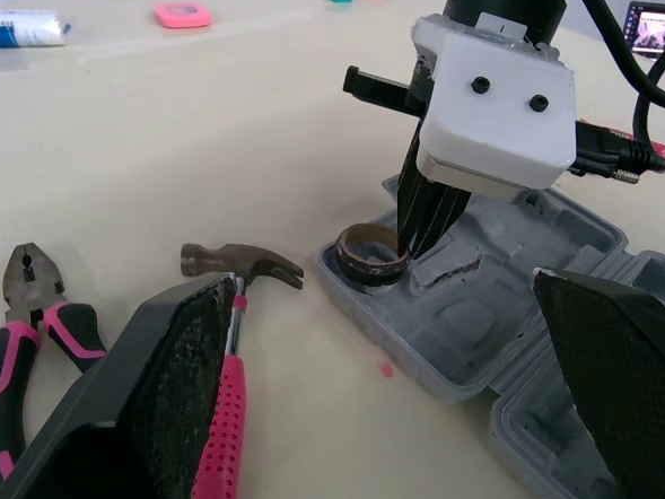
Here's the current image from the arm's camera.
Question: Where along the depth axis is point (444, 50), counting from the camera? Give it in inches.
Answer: 5.6

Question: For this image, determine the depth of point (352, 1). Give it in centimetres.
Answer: 67.3

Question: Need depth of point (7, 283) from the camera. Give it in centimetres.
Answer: 23.5

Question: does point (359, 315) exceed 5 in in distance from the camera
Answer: yes

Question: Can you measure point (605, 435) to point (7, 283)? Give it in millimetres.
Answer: 270

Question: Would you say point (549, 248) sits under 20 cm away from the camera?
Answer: no

